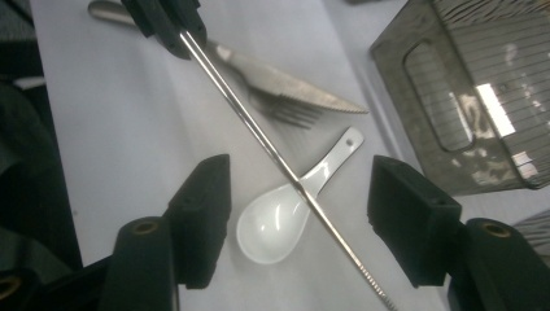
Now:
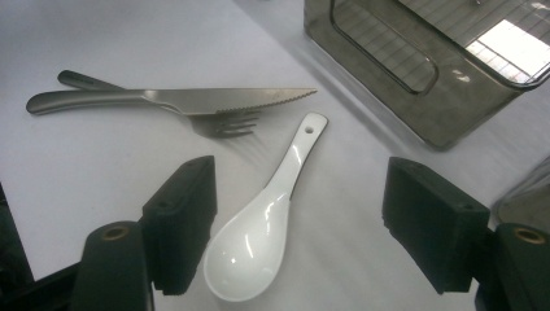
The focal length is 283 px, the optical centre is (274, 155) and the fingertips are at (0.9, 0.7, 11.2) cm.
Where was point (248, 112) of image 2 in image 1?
[305, 106]
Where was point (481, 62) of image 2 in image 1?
[508, 154]
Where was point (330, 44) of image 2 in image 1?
[388, 74]
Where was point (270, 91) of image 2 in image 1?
[330, 96]
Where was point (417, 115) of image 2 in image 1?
[432, 162]
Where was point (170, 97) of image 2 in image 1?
[241, 63]
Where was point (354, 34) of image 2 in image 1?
[415, 81]
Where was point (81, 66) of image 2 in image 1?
out of view
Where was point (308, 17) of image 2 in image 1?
[378, 40]
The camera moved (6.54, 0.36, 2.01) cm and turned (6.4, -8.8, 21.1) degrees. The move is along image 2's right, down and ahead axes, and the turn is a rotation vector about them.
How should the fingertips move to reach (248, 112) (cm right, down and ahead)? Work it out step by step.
In image 1: (305, 106)
Lens distortion: small
With the camera's turn undone = (305, 106) rotated by (-6.4, 8.8, -21.1) degrees = (334, 121)
Disparity in x = 334 - 248 = 86 px
Pixels from centre = 334 - 274 = 60 px
Depth = (focal length · move right - pixels from centre · move ahead) / disparity = (283 · 6.54 - 60 · 2.01) / 86 = (1850.82 - 120.6) / 86 = 1730.22 / 86 = 20.1 cm
Right of the camera = (x - centre x) · depth / focal length = (248 - 274) · 20.1 / 283 = -1.8 cm
Down from the camera = (y - centre y) · depth / focal length = (112 - 155) · 20.1 / 283 = -3.1 cm
From the fingertips = (right, down, depth) - fingertips = (-1.8, -3.1, 20.1) - (0.9, 0.7, 11.2) = (-2.7, -3.8, 8.9) cm
Would closing now pinch that exact spot? no
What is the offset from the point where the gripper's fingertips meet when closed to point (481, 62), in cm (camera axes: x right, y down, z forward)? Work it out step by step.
In image 1: (508, 154)
Lens distortion: small
With the camera's turn undone = (508, 154) rotated by (-6.4, 8.8, -21.1) degrees = (574, 82)
Disparity in x = 574 - 481 = 93 px
Pixels from centre = 574 - 274 = 300 px
Depth = (focal length · move right - pixels from centre · move ahead) / disparity = (283 · 6.54 - 300 · 2.01) / 93 = (1850.82 - 603) / 93 = 1247.82 / 93 = 13.4 cm
Right of the camera = (x - centre x) · depth / focal length = (481 - 274) · 13.4 / 283 = 9.8 cm
Down from the camera = (y - centre y) · depth / focal length = (62 - 155) · 13.4 / 283 = -4.4 cm
From the fingertips = (right, down, depth) - fingertips = (9.8, -4.4, 13.4) - (0.9, 0.7, 11.2) = (8.9, -5.1, 2.2) cm
Would closing now pinch that exact spot? no
